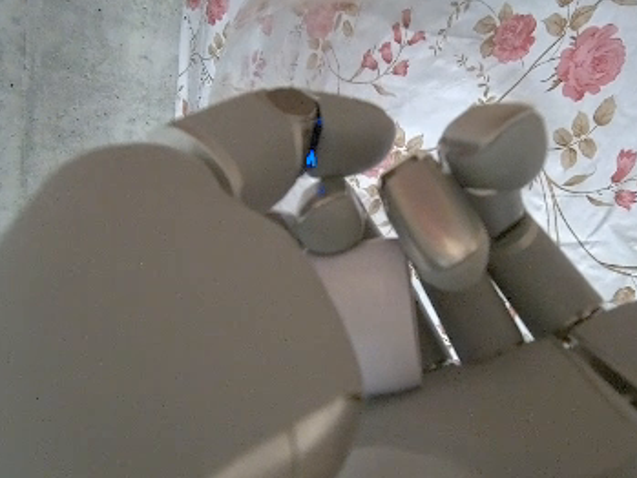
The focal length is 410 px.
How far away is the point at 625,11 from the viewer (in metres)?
0.358

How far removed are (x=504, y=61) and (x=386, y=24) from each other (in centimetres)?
16.8

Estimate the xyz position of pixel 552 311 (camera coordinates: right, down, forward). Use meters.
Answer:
(0.056, 0.016, 0.089)

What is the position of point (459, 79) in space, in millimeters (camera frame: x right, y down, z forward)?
(169, -174, 476)

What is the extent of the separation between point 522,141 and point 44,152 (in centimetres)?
92.7

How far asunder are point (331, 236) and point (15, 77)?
2.832 ft

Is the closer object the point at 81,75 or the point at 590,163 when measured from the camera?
the point at 590,163

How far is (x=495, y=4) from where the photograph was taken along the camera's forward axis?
0.444 metres

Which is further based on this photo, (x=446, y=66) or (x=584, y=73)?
(x=446, y=66)

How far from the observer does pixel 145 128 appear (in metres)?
0.941

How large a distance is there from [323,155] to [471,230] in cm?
3.9

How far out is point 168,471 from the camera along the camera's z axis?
0.042 m

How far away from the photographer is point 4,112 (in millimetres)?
771

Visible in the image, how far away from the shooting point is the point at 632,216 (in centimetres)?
35.9

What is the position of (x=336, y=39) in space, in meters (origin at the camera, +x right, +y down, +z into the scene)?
(0.030, -0.258, 0.592)

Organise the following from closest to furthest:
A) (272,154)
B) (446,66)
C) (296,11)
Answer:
1. (272,154)
2. (446,66)
3. (296,11)

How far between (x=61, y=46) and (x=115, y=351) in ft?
2.999

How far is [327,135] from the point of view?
0.098m

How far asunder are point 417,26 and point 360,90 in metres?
0.104

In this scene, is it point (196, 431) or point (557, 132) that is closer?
point (196, 431)

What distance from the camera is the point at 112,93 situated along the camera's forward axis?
87.5 cm

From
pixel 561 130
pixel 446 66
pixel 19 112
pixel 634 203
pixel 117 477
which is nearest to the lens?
pixel 117 477

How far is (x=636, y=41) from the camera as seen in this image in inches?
13.89
